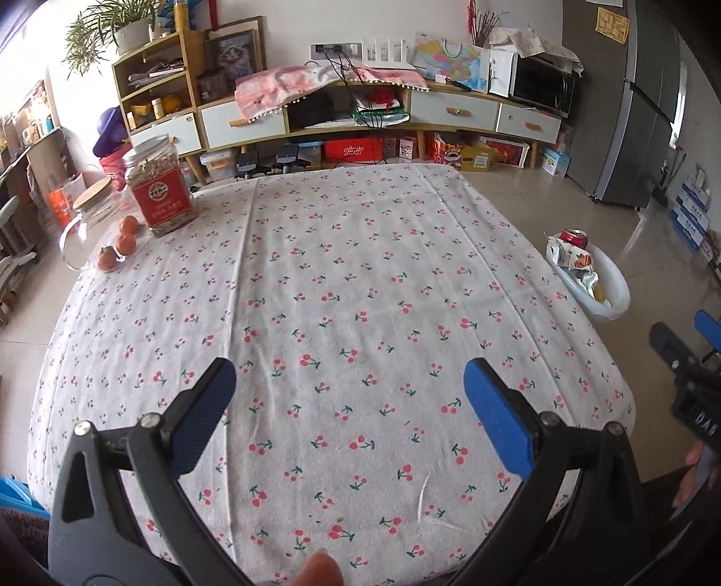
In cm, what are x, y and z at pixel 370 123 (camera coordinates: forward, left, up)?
(103.7, -9.1, 67.7)

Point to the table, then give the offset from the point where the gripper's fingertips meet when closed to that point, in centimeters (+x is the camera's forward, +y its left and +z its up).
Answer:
(343, 280), offset (17.1, 0.6, 3.8)

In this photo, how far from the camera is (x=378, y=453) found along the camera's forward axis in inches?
7.04

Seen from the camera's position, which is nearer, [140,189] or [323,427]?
[323,427]

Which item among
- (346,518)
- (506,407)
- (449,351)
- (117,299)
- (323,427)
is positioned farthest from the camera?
(117,299)

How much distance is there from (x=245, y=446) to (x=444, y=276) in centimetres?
26.2

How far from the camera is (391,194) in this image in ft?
1.37

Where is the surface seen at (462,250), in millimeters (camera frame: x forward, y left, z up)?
(328, -143, 42)

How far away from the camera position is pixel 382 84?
102.7cm

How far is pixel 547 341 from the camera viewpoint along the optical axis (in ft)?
0.76

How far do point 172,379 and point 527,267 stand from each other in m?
0.43

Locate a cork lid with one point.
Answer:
[93,193]

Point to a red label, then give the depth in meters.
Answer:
(160, 187), 0.326 meters

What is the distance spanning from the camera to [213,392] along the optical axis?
0.09 meters

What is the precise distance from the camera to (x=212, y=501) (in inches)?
5.62

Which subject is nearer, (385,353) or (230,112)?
(385,353)

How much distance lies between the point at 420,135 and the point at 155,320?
1297mm

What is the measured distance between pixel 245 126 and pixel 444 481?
126.9 cm

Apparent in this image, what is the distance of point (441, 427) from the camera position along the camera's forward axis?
190 mm

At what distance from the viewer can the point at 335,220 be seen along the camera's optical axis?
14.82 inches
